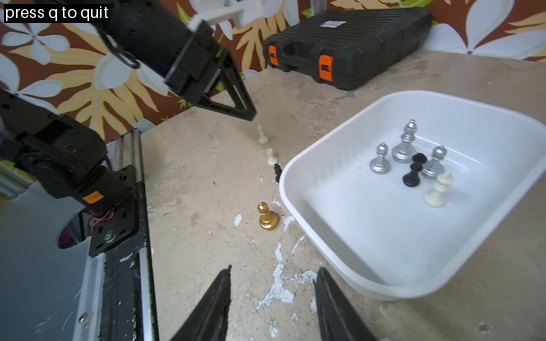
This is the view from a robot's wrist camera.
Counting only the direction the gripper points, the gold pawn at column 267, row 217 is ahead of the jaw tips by 0.135 m.
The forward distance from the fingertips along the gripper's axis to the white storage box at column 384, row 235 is 0.098 m.
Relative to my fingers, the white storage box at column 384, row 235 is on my right.
